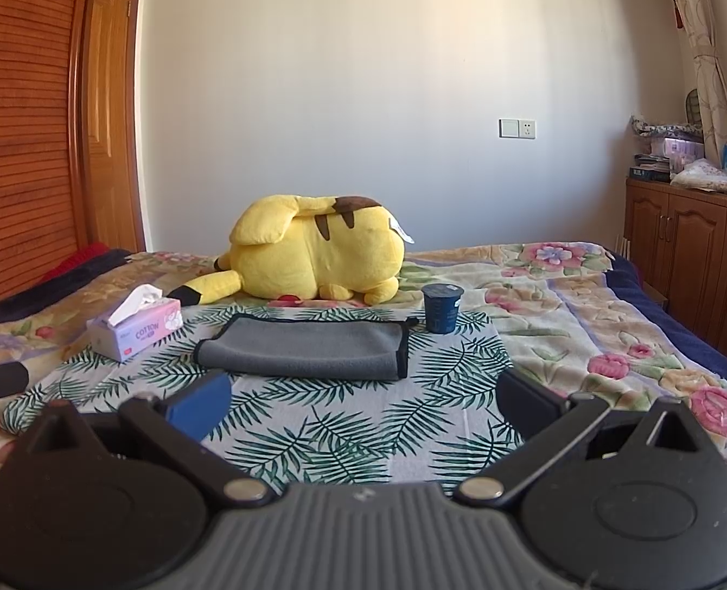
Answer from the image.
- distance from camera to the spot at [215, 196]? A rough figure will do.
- About 1.8 m.
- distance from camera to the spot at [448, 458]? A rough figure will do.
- About 0.3 m.
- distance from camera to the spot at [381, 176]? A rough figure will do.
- About 1.7 m.
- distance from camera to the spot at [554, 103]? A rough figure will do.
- About 1.5 m.
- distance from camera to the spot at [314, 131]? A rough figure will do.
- About 1.7 m.
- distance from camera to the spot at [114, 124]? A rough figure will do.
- About 1.6 m.
